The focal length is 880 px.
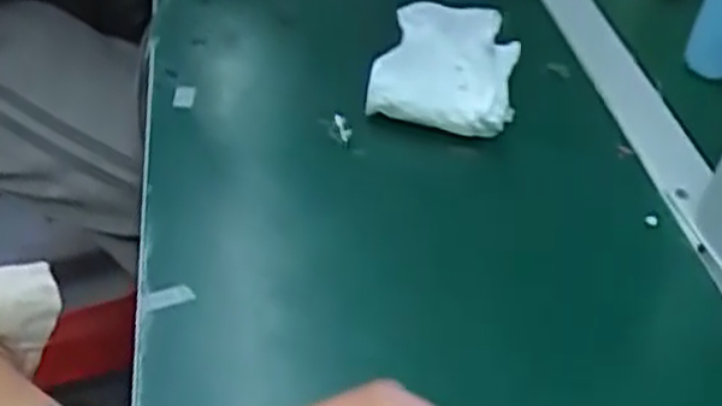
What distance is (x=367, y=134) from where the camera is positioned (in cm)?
57.0

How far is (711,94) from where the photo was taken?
631 mm

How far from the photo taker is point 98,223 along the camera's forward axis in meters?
0.848

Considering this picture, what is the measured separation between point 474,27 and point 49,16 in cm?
53.9

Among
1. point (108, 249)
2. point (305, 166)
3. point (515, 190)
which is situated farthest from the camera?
point (108, 249)

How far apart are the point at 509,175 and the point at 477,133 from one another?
0.192 feet

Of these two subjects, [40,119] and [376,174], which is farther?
[40,119]

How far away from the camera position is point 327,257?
0.706 m

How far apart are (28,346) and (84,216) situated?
478mm

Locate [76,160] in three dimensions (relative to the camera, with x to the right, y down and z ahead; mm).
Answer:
(-255, -38, 797)

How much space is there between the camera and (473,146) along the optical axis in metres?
0.542

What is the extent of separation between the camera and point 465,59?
0.550 metres

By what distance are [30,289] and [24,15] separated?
57.4 centimetres

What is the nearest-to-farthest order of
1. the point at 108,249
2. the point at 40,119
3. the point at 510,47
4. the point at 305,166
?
the point at 510,47 → the point at 305,166 → the point at 40,119 → the point at 108,249

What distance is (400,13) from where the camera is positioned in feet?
1.751

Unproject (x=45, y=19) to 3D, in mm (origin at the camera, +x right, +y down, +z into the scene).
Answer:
(-314, -182, 889)

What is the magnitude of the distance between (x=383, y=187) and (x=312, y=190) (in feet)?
0.255

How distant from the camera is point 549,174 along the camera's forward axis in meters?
0.600

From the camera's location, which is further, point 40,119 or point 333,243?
point 40,119

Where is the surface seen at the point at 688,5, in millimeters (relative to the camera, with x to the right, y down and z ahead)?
(286, -172, 762)

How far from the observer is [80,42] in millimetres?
916

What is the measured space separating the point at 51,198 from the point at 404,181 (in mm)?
399

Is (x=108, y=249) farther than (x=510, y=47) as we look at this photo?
Yes
